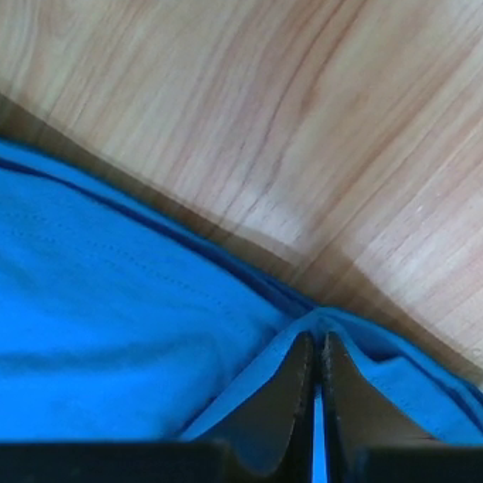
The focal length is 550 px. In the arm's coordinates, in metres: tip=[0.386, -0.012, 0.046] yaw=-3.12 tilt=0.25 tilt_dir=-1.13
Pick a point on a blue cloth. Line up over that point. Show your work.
Blue cloth: at (51, 312)
Spot straight below the gripper: (329, 287)
Offset right in the image ≈ -0.088 m
Offset up in the image ≈ -0.010 m
Image right, in the arm's axes = (cos(yaw), sin(yaw)) = (cos(-3.12), sin(-3.12)) = (-1.000, -0.022)
Image up, in the arm's axes = (-sin(yaw), cos(yaw)) = (0.022, -1.000)
Move = offset right × image right + offset up × image up = -0.088 × (-1.000, -0.022) + (-0.010) × (0.022, -1.000) = (0.088, 0.012) m
New position = tip + move = (0.386, -0.012) + (0.088, 0.012) = (0.474, 0.000) m
Distance to move = √(0.088² + 0.012²) = 0.089 m
Lined up to begin with (within 0.02 m)? 0.089 ≥ 0.02, so no
